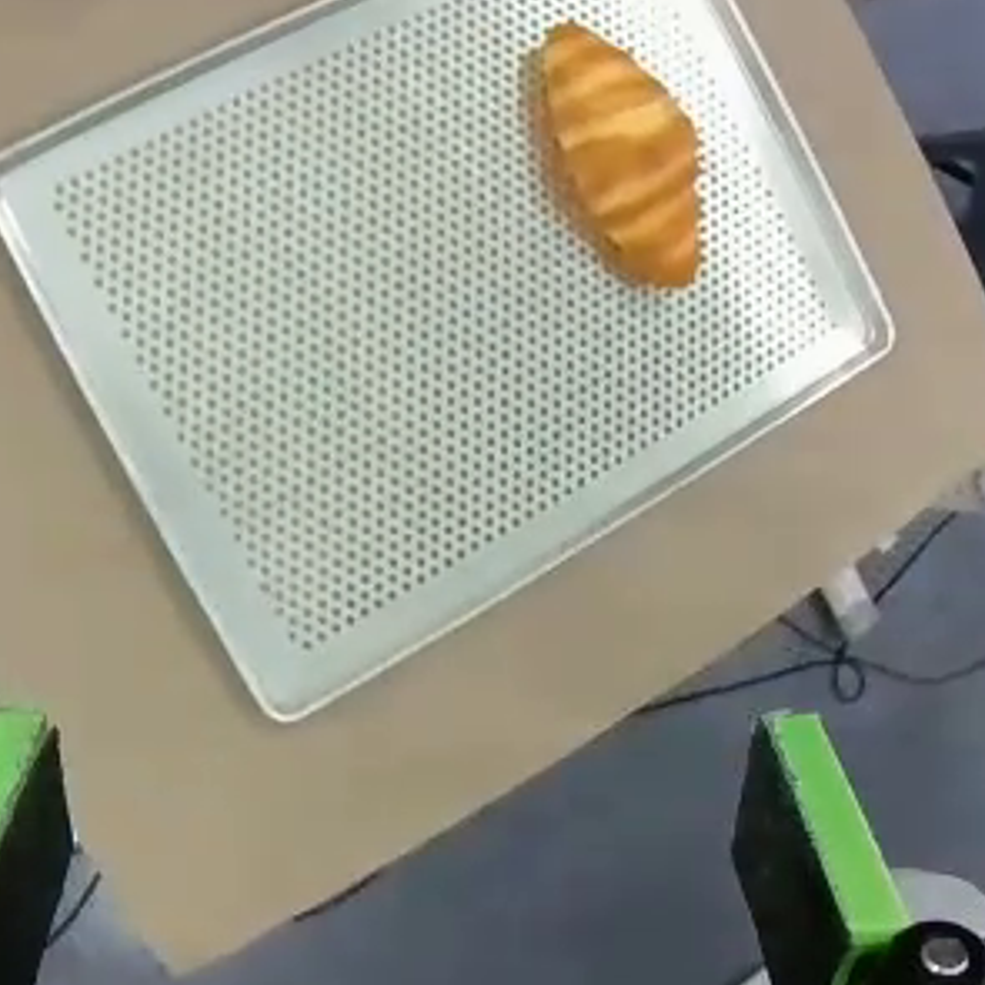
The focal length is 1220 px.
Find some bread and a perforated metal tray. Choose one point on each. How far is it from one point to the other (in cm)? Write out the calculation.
Bread: pixel (619, 138), depth ~ 58.2 cm
Perforated metal tray: pixel (382, 392), depth ~ 59.8 cm
Gap in the image plane ~ 17.0 cm
Depth gap = 59.8 - 58.2 = 1.6 cm
Straight-line distance = sqrt(gap in the image plane**2 + depth gap**2) = sqrt(17.0**2 + 1.6**2) = 17.1 cm
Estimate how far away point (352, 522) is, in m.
0.592
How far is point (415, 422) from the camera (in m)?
0.602
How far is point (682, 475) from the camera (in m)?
0.624
